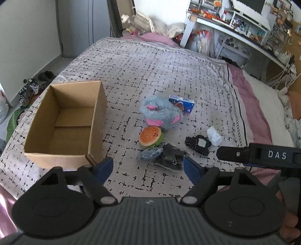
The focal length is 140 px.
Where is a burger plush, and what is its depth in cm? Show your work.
Position in the image: (150, 136)
Endpoints: (138, 136), (162, 136)
Apparent size = 162 - 138 = 24 px
Real size ~ 5.5 cm
Depth = focal length * real size / apparent size = 140 * 5.5 / 24 = 32.1 cm
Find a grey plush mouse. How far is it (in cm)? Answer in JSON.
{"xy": [160, 113], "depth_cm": 31.0}
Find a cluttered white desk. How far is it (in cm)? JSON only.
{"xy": [235, 24], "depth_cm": 68.1}
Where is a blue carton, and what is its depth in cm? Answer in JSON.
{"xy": [181, 104], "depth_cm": 36.2}
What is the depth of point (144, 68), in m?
0.532
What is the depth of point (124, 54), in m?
0.586
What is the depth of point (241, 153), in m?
0.125
